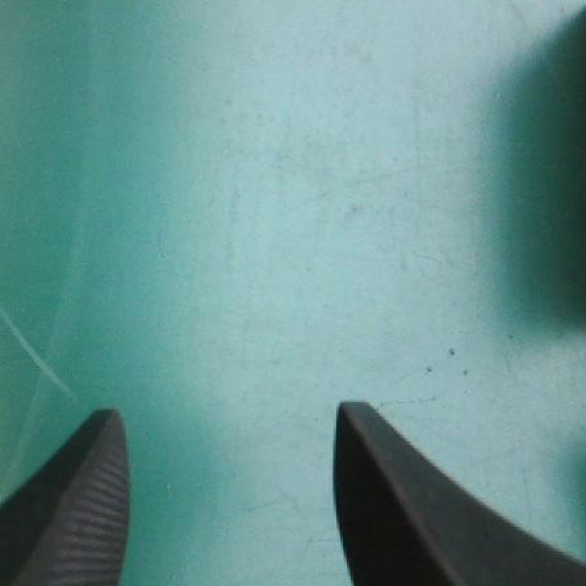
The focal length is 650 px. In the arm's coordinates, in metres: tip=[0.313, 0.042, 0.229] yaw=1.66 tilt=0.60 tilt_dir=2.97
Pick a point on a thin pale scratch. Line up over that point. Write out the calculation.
Thin pale scratch: pixel (20, 335)
Spot straight below the gripper: (167, 438)
Gap right in the image: about -0.061 m
Gap up in the image: about 0.045 m
Image right, in the arm's axes = (cos(yaw), sin(yaw)) = (cos(1.66), sin(1.66)) = (-0.089, 0.996)
Image up, in the arm's axes = (-sin(yaw), cos(yaw)) = (-0.996, -0.089)
Move = gap right * image right + gap up * image up = -0.061 * (-0.089, 0.996) + 0.045 * (-0.996, -0.089) = (-0.039, -0.065) m
Target = tip + move = (0.313, 0.042) + (-0.039, -0.065) = (0.274, -0.023) m
Distance to move = sqrt((-0.039)^2 + (-0.065)^2) = 0.076 m
Lined up before moving (within 0.02 m)? 0.076 >= 0.02, so no
